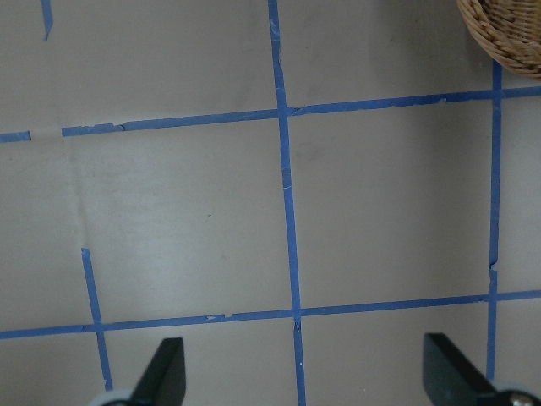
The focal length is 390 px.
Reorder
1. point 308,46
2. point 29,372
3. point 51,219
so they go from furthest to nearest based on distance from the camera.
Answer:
point 29,372 → point 51,219 → point 308,46

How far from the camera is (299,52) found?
0.425 m

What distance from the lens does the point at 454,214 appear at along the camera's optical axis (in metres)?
0.457

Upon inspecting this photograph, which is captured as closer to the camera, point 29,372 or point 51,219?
point 51,219

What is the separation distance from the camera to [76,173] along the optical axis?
0.452m

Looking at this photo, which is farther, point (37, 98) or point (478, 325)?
point (478, 325)

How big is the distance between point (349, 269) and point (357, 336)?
3.46 inches

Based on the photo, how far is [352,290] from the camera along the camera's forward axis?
1.560 ft

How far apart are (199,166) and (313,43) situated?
0.600 ft

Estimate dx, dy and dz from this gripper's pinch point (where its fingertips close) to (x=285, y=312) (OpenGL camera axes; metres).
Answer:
(0.004, -0.076, -0.321)

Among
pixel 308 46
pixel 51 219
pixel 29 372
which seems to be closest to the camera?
pixel 308 46

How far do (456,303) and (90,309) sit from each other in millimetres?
448

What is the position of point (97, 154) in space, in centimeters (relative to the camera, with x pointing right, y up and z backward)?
(-19.9, 5.5, -44.8)

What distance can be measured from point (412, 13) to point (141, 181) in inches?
13.75

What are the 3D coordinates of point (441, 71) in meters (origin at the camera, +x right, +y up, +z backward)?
(0.184, 0.143, -0.427)

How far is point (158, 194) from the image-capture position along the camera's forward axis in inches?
17.92

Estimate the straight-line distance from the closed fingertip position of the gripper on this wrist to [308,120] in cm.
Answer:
31.7

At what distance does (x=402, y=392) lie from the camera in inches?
19.73

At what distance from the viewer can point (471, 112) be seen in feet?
1.428

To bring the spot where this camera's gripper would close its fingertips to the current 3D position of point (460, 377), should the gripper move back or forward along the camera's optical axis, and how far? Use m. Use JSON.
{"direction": "back", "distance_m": 0.045}

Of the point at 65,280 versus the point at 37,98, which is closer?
the point at 37,98

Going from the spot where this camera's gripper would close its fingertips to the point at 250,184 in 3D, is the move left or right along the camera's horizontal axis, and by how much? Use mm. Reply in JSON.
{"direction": "left", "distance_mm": 37}

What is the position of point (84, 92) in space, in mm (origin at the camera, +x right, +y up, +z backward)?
(-208, 122, -435)

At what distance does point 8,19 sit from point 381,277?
50.9cm

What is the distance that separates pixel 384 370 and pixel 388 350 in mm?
28

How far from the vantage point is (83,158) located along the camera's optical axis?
0.449m

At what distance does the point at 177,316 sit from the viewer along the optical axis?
48.4 centimetres
